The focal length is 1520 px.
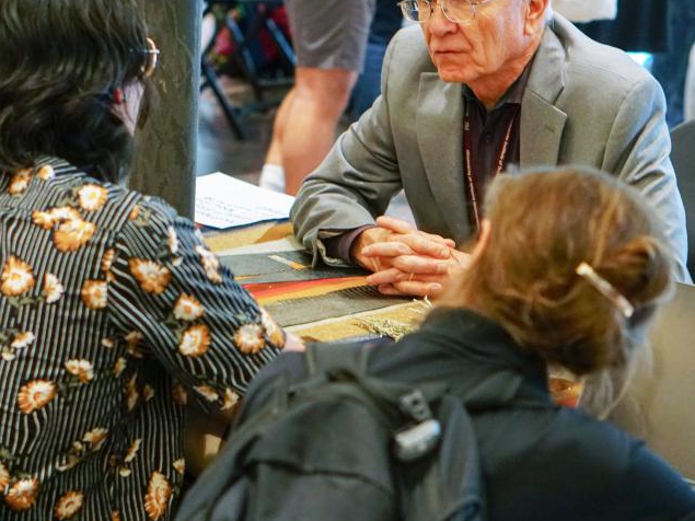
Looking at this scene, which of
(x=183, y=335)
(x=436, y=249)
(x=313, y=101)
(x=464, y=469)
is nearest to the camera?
(x=464, y=469)

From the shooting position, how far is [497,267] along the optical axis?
4.38 ft

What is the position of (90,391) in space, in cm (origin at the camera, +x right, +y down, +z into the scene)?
(-28, 14, 167)

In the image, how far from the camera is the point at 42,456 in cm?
167

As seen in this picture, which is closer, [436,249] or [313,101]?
[436,249]

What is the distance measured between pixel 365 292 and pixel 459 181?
11.7 inches

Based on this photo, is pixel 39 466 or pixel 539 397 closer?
pixel 539 397

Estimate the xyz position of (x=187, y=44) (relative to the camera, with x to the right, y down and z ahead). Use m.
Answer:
(-0.25, -0.33, 2.32)

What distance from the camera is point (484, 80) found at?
2387 millimetres

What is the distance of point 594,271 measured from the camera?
130 centimetres

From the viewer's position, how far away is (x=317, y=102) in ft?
14.8

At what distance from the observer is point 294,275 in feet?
7.71

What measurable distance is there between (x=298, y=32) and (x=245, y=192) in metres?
1.72

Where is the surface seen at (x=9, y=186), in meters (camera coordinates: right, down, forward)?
(-0.38, -0.08, 1.71)

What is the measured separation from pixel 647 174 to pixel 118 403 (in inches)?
37.5

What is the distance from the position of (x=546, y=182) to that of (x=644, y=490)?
28cm

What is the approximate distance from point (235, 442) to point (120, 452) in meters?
0.48

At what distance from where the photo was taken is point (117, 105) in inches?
70.4

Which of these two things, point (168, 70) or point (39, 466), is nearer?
point (39, 466)

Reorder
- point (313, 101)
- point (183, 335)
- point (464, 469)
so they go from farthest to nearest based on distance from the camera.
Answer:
point (313, 101) → point (183, 335) → point (464, 469)

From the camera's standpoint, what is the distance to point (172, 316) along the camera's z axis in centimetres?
165

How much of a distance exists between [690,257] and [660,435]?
3.16ft

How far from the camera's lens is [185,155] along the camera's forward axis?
7.76ft
